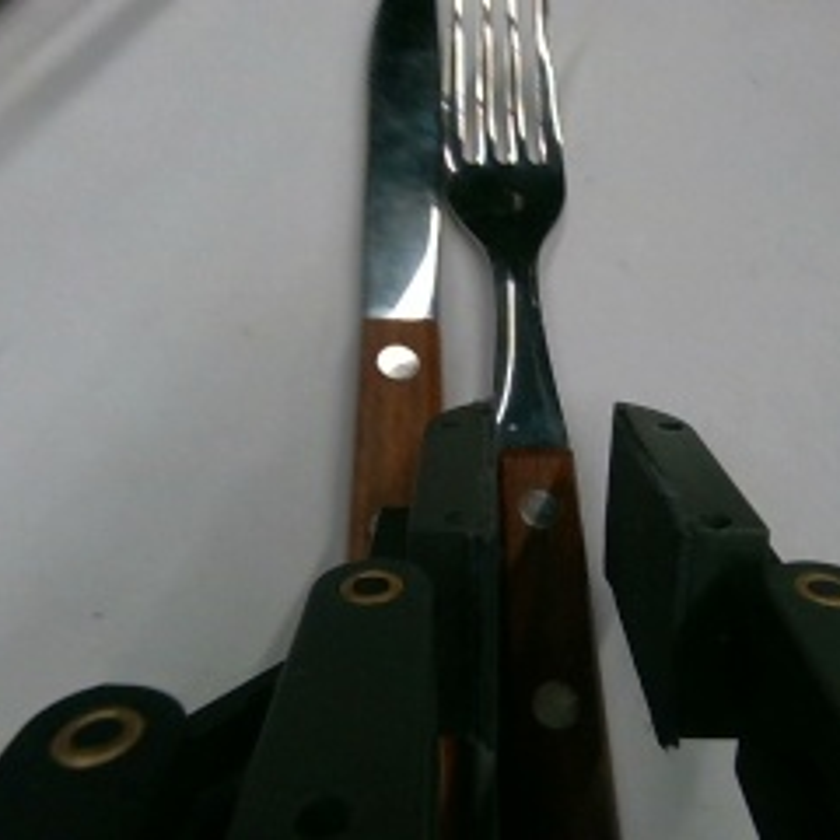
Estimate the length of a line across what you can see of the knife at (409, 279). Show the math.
Physical size: about 1.2 cm
Opposite edges: (366, 278), (436, 281)
Apparent size = sqrt((436 - 366)^2 + (281 - 278)^2) = 70 px
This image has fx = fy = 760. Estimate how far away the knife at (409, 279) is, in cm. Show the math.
Depth = focal length * physical size / apparent size = 760 * 1.2 / 70 = 13.0 cm
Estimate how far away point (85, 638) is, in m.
0.109
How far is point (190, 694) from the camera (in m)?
0.106
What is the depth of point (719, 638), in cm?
7.2
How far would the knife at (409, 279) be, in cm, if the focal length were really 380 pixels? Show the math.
Depth = focal length * physical size / apparent size = 380 * 1.2 / 70 = 6.5 cm
